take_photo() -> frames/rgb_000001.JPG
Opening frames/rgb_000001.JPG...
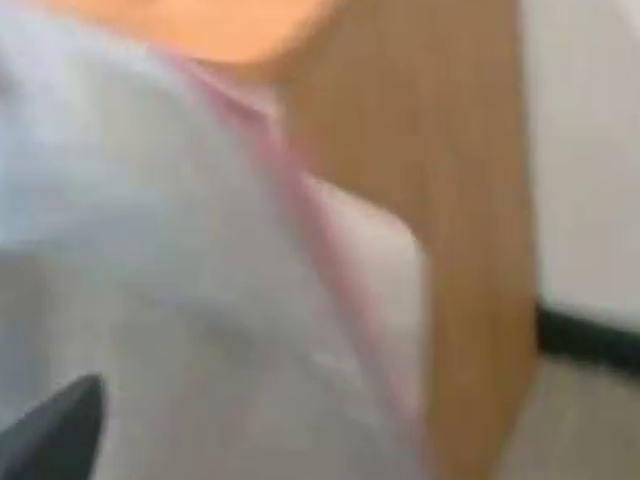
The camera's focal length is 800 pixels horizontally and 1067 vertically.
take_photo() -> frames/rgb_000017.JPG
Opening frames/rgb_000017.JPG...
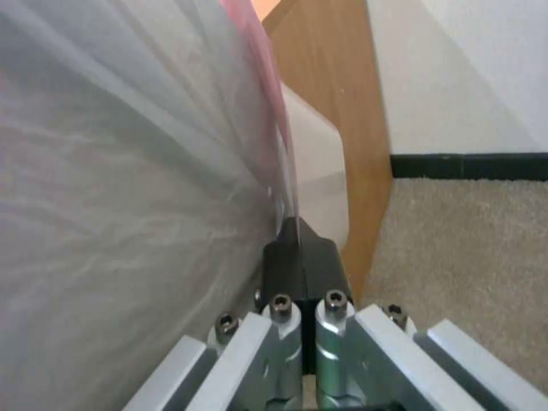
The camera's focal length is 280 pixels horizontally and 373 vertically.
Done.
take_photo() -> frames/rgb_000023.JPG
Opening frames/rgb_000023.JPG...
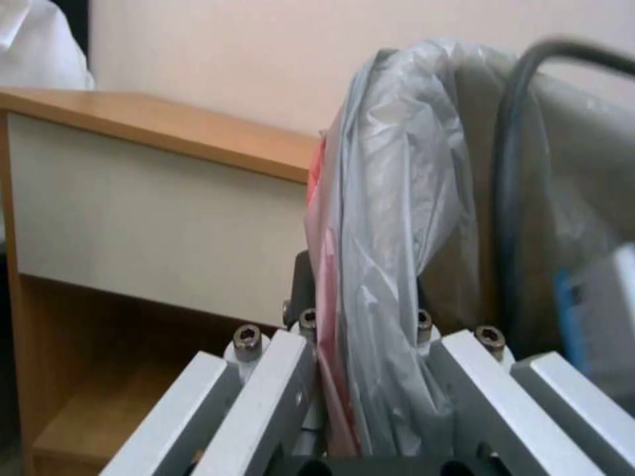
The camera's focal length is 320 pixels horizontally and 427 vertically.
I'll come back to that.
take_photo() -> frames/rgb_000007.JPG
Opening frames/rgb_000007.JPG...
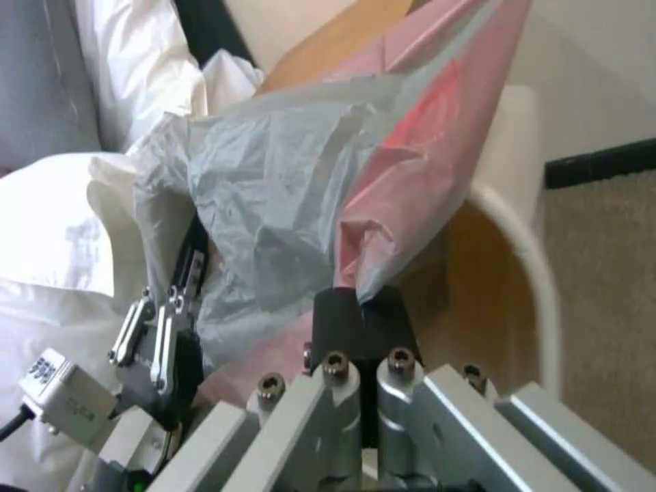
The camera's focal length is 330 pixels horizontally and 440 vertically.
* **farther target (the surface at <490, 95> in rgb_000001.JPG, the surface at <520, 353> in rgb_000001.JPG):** surface at <520, 353> in rgb_000001.JPG
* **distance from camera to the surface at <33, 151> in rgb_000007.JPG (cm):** 61.8
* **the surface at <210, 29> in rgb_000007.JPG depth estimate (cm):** 80.8
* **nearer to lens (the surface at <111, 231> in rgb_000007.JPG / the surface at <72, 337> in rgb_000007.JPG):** surface at <111, 231> in rgb_000007.JPG
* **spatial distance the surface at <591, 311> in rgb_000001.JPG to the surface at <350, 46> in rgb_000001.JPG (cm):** 46.9
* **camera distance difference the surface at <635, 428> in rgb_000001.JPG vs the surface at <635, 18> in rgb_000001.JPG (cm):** 11.2
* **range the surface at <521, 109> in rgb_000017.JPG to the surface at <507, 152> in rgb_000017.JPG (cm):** 8.1
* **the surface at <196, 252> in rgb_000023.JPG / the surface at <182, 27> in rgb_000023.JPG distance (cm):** 43.6
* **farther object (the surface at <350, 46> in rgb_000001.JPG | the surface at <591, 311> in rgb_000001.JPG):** surface at <591, 311> in rgb_000001.JPG
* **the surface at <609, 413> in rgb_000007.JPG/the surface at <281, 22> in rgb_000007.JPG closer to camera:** surface at <609, 413> in rgb_000007.JPG
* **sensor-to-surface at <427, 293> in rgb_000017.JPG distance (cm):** 53.5
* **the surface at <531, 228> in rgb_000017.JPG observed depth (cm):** 51.5
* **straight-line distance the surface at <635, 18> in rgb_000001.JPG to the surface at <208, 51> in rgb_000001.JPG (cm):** 40.4
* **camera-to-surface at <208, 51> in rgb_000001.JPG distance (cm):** 49.9
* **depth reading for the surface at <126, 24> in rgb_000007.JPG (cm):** 66.3
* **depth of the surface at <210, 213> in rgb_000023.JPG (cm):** 35.6
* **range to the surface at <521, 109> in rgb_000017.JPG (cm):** 53.4
